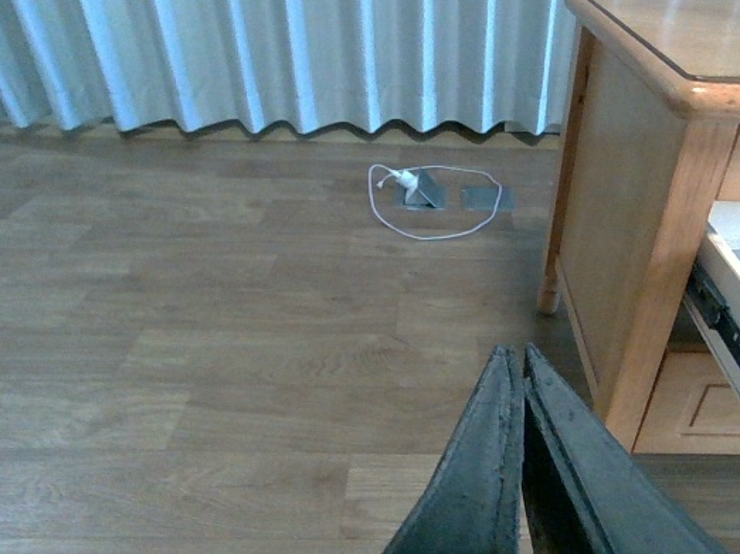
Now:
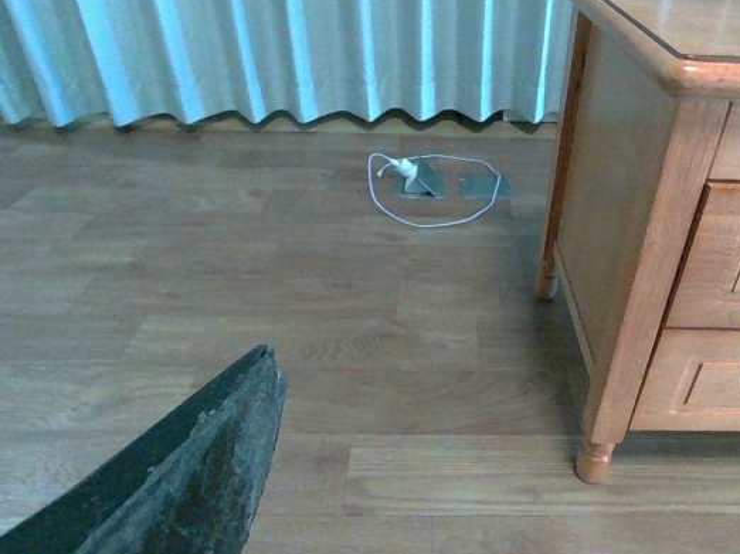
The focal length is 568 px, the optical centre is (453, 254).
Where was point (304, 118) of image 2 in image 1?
[304, 128]
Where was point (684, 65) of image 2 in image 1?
[692, 87]
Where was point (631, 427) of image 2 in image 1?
[635, 449]
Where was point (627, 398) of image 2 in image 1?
[631, 421]
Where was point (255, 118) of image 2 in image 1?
[255, 128]
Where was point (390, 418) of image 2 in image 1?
[389, 437]
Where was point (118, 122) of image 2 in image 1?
[122, 128]
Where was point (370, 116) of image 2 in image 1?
[371, 127]
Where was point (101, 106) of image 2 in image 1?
[106, 112]
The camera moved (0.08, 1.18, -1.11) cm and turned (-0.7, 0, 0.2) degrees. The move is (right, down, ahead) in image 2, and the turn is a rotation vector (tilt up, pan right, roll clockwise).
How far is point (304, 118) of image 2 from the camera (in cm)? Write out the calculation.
Match in image 1: (304, 128)
Lens distortion: small
With the camera's turn undone = (304, 128) rotated by (0.7, 0, -0.2) degrees = (303, 121)
Shift in y = 121 − 118 = 3 px, too small to triangulate
Estimated depth ≈ 157.6 cm
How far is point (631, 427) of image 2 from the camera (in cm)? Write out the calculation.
Match in image 1: (635, 449)
Lens distortion: small
With the camera's turn undone = (635, 449) rotated by (0.7, 0, -0.2) degrees = (635, 441)
Shift in y = 441 − 427 = 14 px
Pixels from centre = 441 − 254 = 187 px
Depth = (focal length × move down − pixels from centre × move ahead) / shift = (568 × 1.18 − 187 × (-1.11)) / 14 = (670.24 − (-207.57)) / 14 = 877.81 / 14 = 62.7 cm
